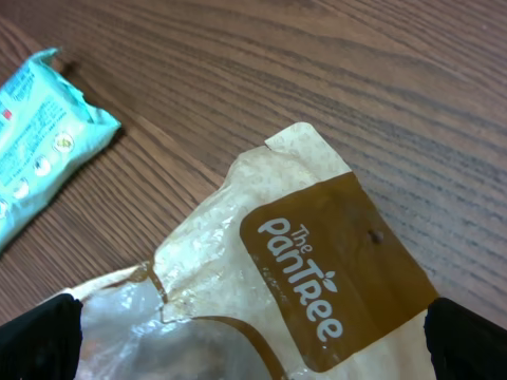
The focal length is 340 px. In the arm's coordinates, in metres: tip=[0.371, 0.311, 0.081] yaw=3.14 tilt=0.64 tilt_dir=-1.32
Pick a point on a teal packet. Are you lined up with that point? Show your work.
Teal packet: pixel (17, 153)
Where the gripper would land if it went straight down: (279, 297)
Error right in the image ≈ -0.162 m
Error up in the image ≈ 0.074 m
Image right, in the arm's axes = (cos(yaw), sin(yaw)) = (cos(3.14), sin(3.14)) = (-1.000, 0.002)
Image up, in the arm's axes = (-sin(yaw), cos(yaw)) = (-0.002, -1.000)
Move = error right · image right + error up · image up = -0.162 · (-1.000, 0.002) + 0.074 · (-0.002, -1.000) = (0.162, -0.074) m
New position = tip + move = (0.371, 0.311) + (0.162, -0.074) = (0.533, 0.237) m
Distance to move = √(0.162² + (-0.074)²) = 0.178 m
Lined up (within 0.02 m)? 0.178 ≥ 0.02, so no
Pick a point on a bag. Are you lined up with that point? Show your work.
Bag: pixel (318, 265)
Where the gripper would land if it went straight down: (279, 297)
Error right in the image ≈ 0.014 m
Error up in the image ≈ 0.012 m
Image right, in the arm's axes = (cos(yaw), sin(yaw)) = (cos(3.14), sin(3.14)) = (-1.000, 0.002)
Image up, in the arm's axes = (-sin(yaw), cos(yaw)) = (-0.002, -1.000)
Move = error right · image right + error up · image up = 0.014 · (-1.000, 0.002) + 0.012 · (-0.002, -1.000) = (-0.014, -0.012) m
New position = tip + move = (0.371, 0.311) + (-0.014, -0.012) = (0.357, 0.299) m
Distance to move = √((-0.014)² + (-0.012)²) = 0.018 m
Lined up (within 0.02 m)? 0.018 < 0.02, so yes
